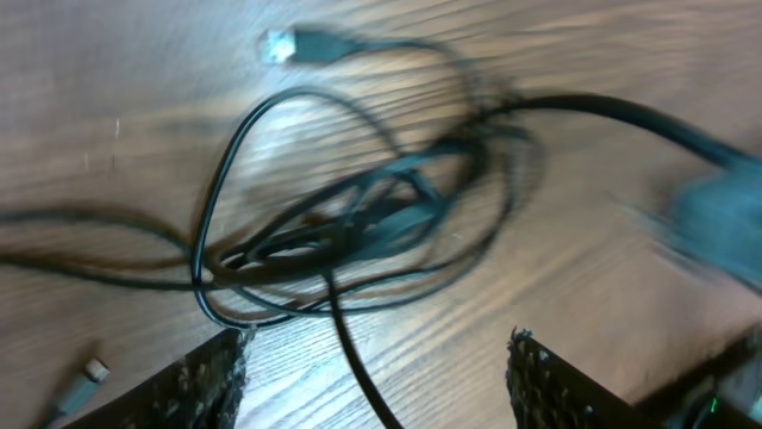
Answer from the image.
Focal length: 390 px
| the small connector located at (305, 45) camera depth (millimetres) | 193 |
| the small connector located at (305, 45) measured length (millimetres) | 53 |
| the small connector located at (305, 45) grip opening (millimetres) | 17 |
